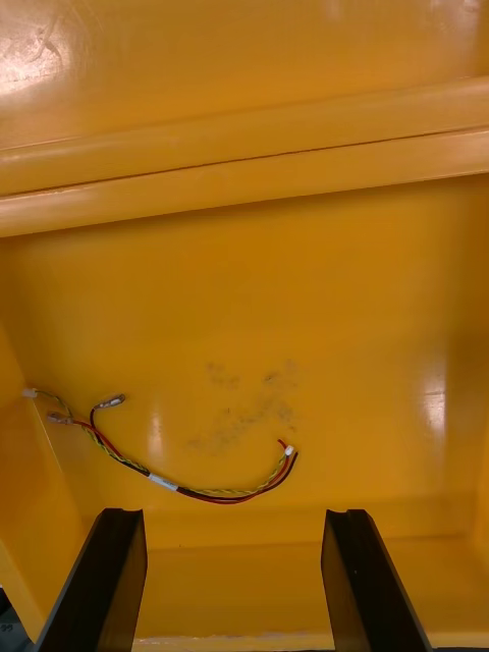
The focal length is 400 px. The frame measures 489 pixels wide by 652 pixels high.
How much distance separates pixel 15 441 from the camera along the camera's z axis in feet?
0.833

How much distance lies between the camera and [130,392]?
262 millimetres

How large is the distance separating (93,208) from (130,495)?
0.228m

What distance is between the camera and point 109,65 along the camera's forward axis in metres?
0.188

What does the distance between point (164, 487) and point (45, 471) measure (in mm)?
85

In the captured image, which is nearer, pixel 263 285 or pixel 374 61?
pixel 374 61

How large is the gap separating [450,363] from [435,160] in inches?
5.75

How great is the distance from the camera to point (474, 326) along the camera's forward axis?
0.235m

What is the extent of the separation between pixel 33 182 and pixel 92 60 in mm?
81

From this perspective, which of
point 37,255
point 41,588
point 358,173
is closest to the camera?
point 358,173

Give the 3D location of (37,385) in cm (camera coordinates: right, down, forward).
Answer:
(-13.1, 4.0, 26.4)

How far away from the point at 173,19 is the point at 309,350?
0.182m

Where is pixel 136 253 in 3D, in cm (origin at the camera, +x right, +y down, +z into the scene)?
(-5.6, -4.0, 22.5)

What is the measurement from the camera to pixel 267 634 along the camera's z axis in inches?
10.40

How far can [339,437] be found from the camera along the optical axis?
10.64 inches

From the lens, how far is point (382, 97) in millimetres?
135

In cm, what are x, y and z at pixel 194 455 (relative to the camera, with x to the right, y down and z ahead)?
(-2.9, 9.1, 28.1)

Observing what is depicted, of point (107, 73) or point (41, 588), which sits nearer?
point (107, 73)

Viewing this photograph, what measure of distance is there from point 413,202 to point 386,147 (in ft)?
0.259

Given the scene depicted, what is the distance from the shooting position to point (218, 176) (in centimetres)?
14.6

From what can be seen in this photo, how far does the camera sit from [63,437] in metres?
0.280

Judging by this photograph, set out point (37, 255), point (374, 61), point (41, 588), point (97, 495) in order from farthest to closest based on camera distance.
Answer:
point (97, 495) → point (41, 588) → point (37, 255) → point (374, 61)

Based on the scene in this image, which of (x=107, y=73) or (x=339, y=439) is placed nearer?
(x=107, y=73)
